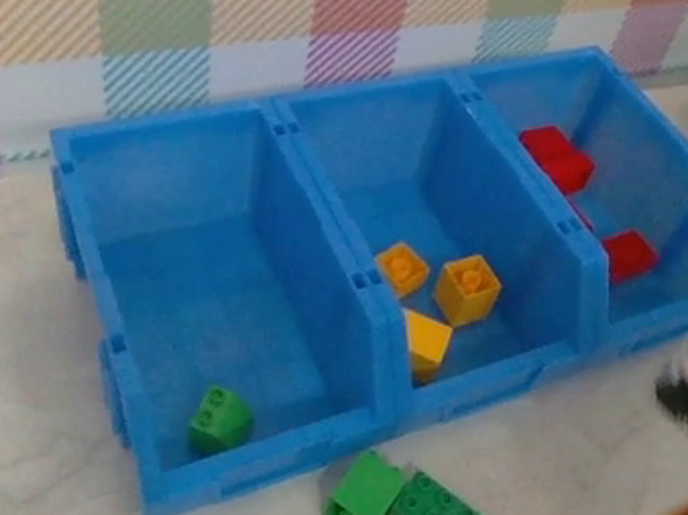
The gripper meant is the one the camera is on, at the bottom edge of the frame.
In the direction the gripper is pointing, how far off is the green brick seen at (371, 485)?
~28.5 cm.
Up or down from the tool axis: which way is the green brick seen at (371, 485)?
Down.
